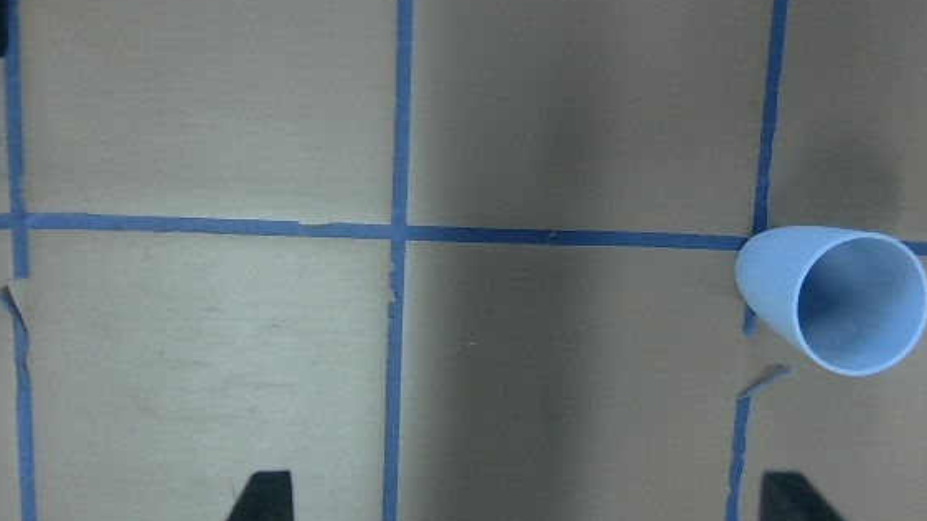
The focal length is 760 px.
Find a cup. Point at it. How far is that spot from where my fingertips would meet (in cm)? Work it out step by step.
Where the fingertips would meet: at (520, 489), depth ≈ 16.0 cm
Cup: at (843, 294), depth ≈ 48.2 cm
Ahead = object depth − fingertip depth = 48.2 − 16.0 = 32.2 cm
Right of the fingertips ≈ 22.8 cm
Down from the fingertips ≈ -0.6 cm
Straight-line distance = √(ahead² + right² + down²) = √(32.2² + 22.8² + (-0.6)²) = 39.5 cm
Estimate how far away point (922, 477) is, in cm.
55.2
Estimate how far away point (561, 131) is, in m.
0.500
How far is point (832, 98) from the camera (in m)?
0.509
